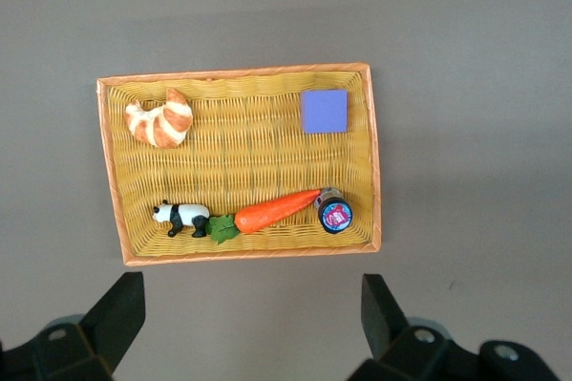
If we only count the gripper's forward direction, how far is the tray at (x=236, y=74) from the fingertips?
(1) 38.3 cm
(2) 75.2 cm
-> (1) 38.3 cm
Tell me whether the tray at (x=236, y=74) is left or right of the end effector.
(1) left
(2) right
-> (1) left
